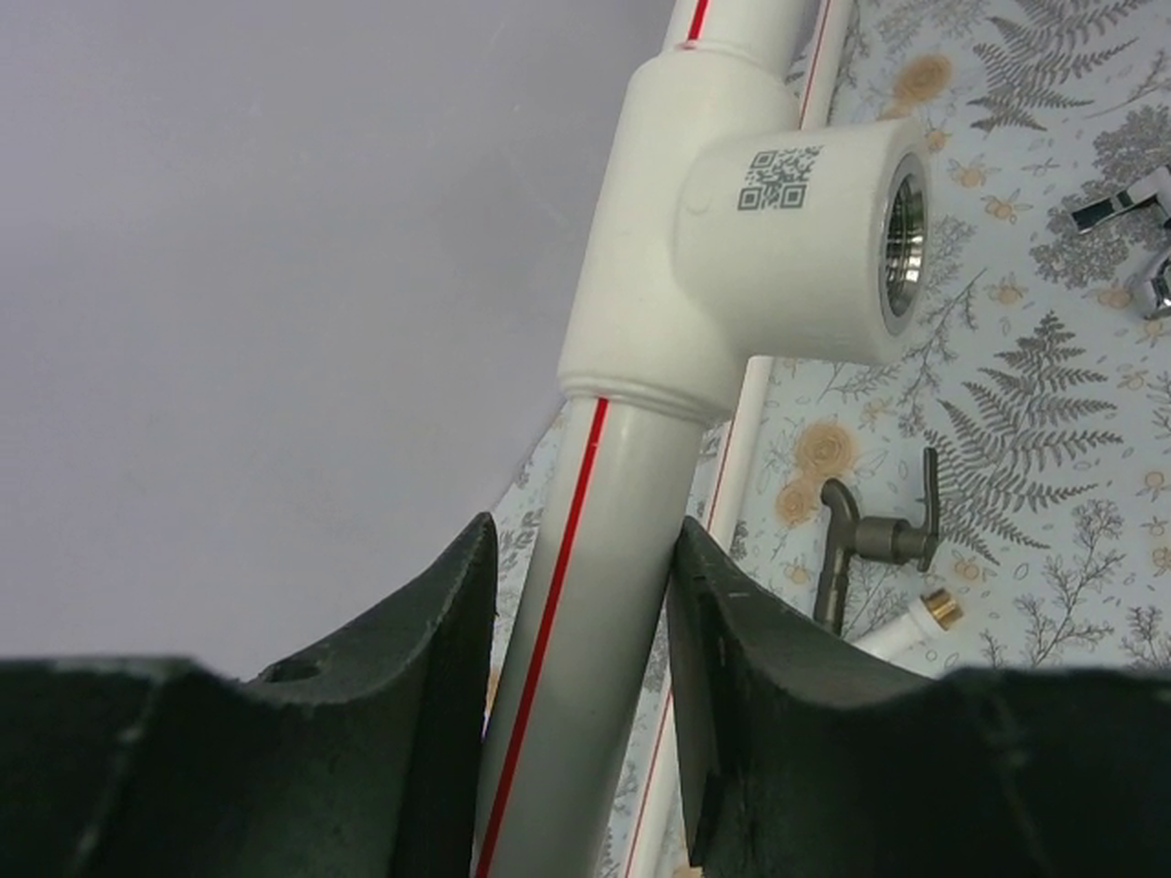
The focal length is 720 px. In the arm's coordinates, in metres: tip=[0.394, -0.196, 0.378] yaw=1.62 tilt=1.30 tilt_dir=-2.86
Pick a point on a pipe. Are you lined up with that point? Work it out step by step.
Pipe: at (738, 447)
Where the gripper would land if it went straight down: (586, 535)
Offset right in the picture ≈ -0.147 m (measured in the arm's xy plane; from this camera angle, the point appears right of the landing spot)
Offset up in the picture ≈ 0.151 m
Picture right, in the arm's axes = (cos(yaw), sin(yaw)) = (cos(1.62), sin(1.62)) = (-0.049, 0.999)
Picture up, in the arm's axes = (-sin(yaw), cos(yaw)) = (-0.999, -0.049)
Move = offset right × picture right + offset up × picture up = -0.147 × (-0.049, 0.999) + 0.151 × (-0.999, -0.049) = (-0.144, -0.154) m
Goal = tip + move = (0.394, -0.196) + (-0.144, -0.154) = (0.250, -0.350) m
Distance to move = √((-0.144)² + (-0.154)²) = 0.211 m
Lined up (within 0.02 m)? 0.211 ≥ 0.02, so no
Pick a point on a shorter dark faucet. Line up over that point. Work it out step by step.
Shorter dark faucet: at (891, 540)
Where the gripper would land if it went straight down: (586, 535)
Offset right in the picture ≈ -0.036 m (measured in the arm's xy plane; from this camera angle, the point appears right of the landing spot)
Offset up in the picture ≈ 0.060 m
Picture right, in the arm's axes = (cos(yaw), sin(yaw)) = (cos(1.62), sin(1.62)) = (-0.049, 0.999)
Picture up, in the arm's axes = (-sin(yaw), cos(yaw)) = (-0.999, -0.049)
Move = offset right × picture right + offset up × picture up = -0.036 × (-0.049, 0.999) + 0.060 × (-0.999, -0.049) = (-0.058, -0.039) m
Goal = tip + move = (0.394, -0.196) + (-0.058, -0.039) = (0.336, -0.235) m
Distance to move = √((-0.058)² + (-0.039)²) = 0.070 m
Lined up to begin with (within 0.02 m)? 0.070 ≥ 0.02, so no
